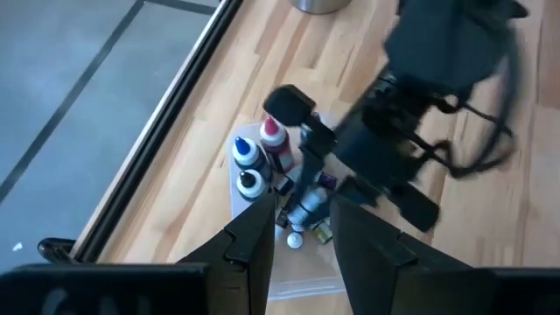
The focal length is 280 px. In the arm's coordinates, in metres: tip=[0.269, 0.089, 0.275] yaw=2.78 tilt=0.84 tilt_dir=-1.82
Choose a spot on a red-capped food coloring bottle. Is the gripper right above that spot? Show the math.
Red-capped food coloring bottle: pixel (275, 136)
Where the gripper would land: (318, 278)
Error right in the image ≈ -0.039 m
Error up in the image ≈ 0.135 m
Image right, in the arm's axes = (cos(yaw), sin(yaw)) = (cos(2.78), sin(2.78)) = (-0.935, 0.354)
Image up, in the arm's axes = (-sin(yaw), cos(yaw)) = (-0.354, -0.935)
Move = error right × image right + error up × image up = -0.039 × (-0.935, 0.354) + 0.135 × (-0.354, -0.935) = (-0.011, -0.140) m
Goal = tip + move = (0.269, 0.089) + (-0.011, -0.140) = (0.258, -0.051) m
Length of the move = √((-0.011)² + (-0.140)²) = 0.140 m
Lined up (within 0.02 m)? 0.140 ≥ 0.02, so no
